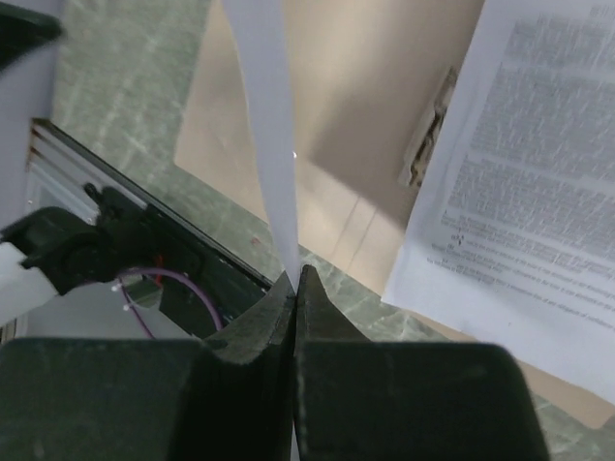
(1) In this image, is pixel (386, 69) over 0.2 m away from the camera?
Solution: yes
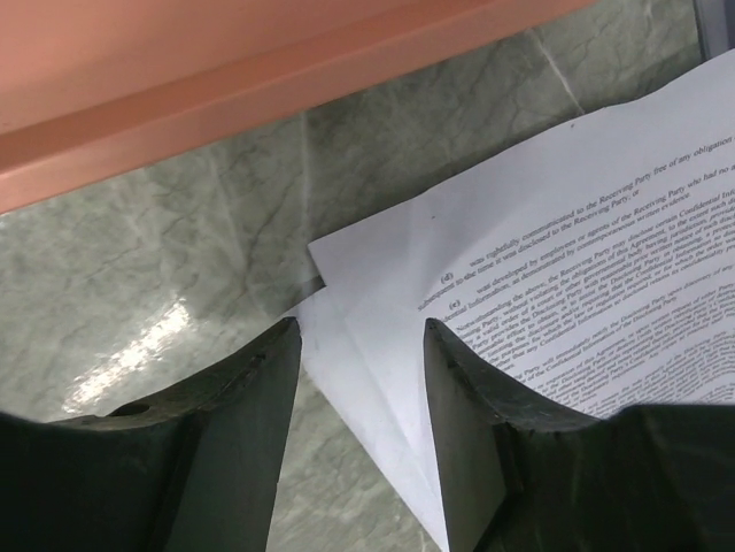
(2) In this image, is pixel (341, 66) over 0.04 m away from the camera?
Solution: yes
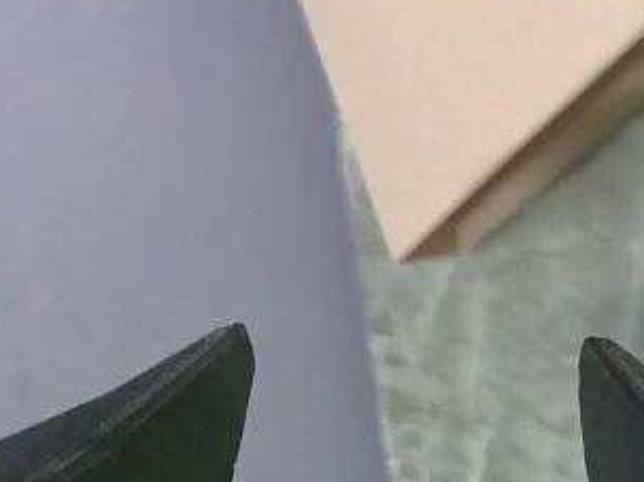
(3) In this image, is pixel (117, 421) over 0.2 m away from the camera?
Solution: no
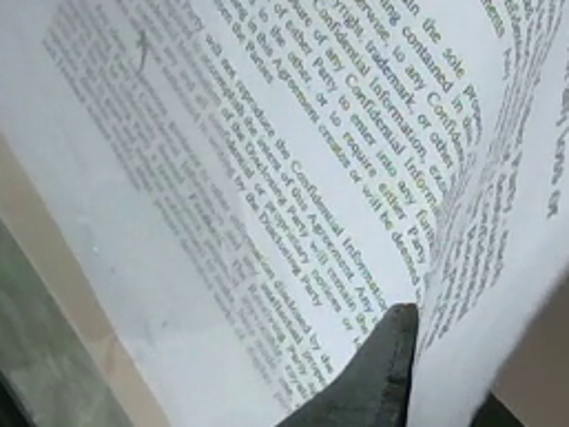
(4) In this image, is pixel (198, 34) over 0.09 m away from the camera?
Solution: yes
